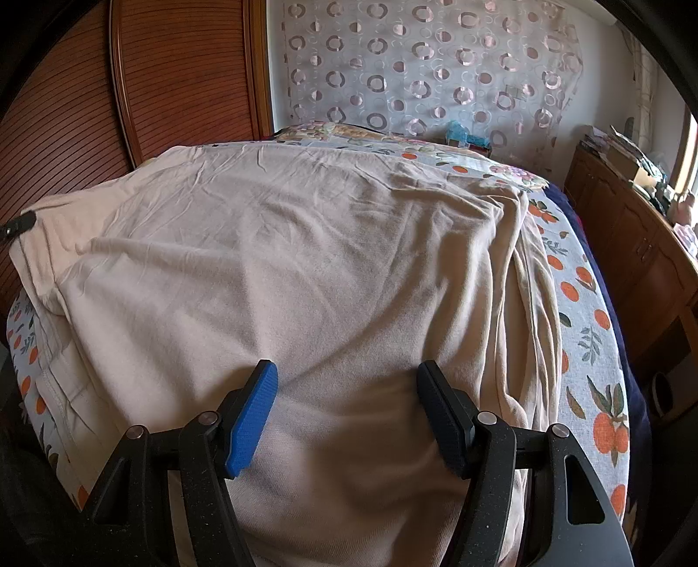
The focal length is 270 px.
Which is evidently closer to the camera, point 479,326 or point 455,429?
point 455,429

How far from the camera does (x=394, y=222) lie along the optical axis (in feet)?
0.624

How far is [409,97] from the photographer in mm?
1479

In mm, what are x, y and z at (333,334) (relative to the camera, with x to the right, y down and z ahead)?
(-7, 19, 135)

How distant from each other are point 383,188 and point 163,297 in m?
0.197

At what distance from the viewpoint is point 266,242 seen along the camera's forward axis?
18.0 centimetres

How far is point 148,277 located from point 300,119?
221.4 cm

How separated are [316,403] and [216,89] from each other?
1.239 m

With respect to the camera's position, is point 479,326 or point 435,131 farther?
point 435,131

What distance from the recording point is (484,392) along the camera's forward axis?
0.113 meters

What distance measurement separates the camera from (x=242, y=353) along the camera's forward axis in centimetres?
12.7

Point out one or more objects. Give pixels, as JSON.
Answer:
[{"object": "orange-fruit print sheet", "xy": [589, 305]}]

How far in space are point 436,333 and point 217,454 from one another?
4.29 inches

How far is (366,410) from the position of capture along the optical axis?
11.0cm

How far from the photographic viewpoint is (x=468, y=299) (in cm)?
13.7

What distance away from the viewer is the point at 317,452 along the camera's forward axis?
10.0 centimetres

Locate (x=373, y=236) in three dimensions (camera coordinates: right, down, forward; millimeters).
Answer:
(17, -42, 182)

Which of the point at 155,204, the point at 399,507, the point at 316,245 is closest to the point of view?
the point at 399,507
